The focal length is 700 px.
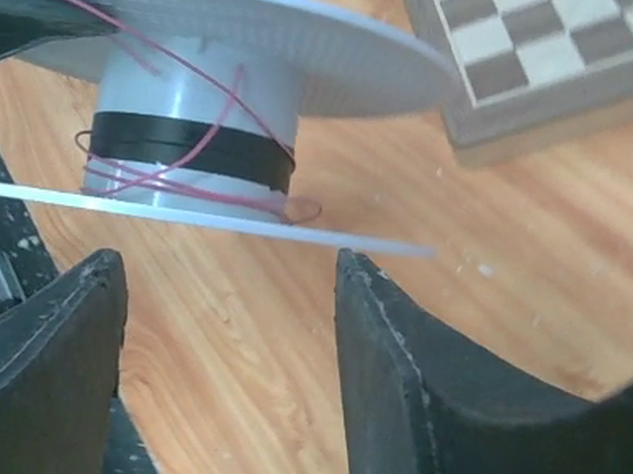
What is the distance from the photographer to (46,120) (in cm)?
57.4

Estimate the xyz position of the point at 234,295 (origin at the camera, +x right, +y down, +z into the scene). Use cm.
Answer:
(-5.1, 3.5, 43.5)

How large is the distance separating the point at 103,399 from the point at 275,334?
0.287m

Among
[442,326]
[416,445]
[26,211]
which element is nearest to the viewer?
[416,445]

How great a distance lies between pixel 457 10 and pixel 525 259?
0.169m

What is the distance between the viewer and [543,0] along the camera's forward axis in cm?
43.1

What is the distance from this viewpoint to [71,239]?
1.644 ft

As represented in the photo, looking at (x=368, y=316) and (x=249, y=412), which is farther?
(x=249, y=412)

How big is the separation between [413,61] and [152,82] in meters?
0.087

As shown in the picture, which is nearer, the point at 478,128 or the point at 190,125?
the point at 190,125

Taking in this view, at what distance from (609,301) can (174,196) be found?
23.6cm

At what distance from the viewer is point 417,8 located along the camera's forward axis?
462 mm

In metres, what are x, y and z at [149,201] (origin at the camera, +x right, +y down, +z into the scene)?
(-0.058, -0.012, 0.238)

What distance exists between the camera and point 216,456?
391 millimetres

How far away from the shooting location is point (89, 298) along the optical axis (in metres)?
0.115

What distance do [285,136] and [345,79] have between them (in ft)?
0.099

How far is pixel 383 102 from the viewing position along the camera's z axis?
0.916 ft

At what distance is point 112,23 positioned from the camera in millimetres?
212

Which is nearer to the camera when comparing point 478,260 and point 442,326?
point 442,326

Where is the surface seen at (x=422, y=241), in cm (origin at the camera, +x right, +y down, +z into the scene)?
(6.0, 0.2, 41.2)

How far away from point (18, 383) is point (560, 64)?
387 mm

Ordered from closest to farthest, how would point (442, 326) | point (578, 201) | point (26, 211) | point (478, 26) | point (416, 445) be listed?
point (416, 445) → point (442, 326) → point (578, 201) → point (478, 26) → point (26, 211)

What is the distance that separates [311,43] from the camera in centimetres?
22.1
